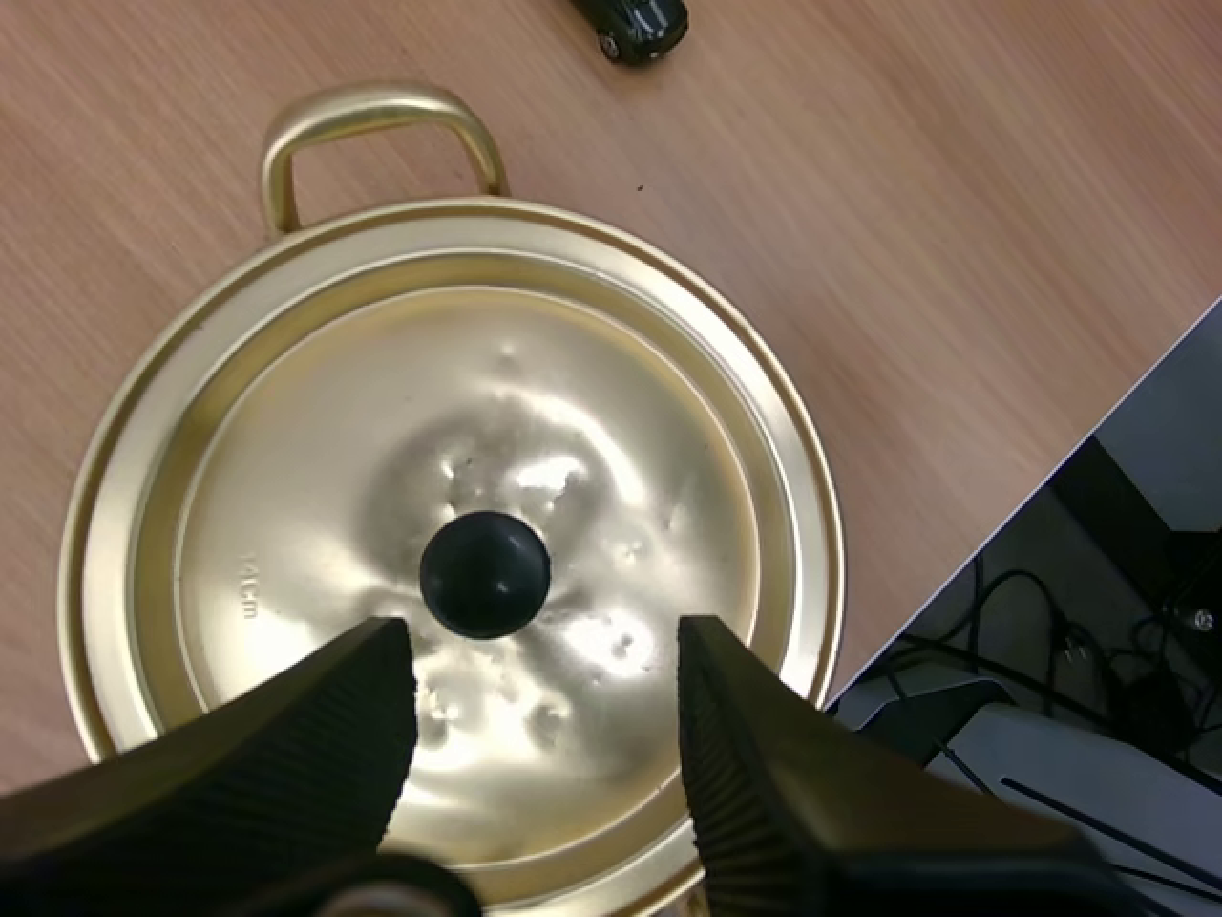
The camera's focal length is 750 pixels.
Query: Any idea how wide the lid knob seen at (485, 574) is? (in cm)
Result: ~2.8cm
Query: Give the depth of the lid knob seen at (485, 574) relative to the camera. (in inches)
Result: ~6.1in
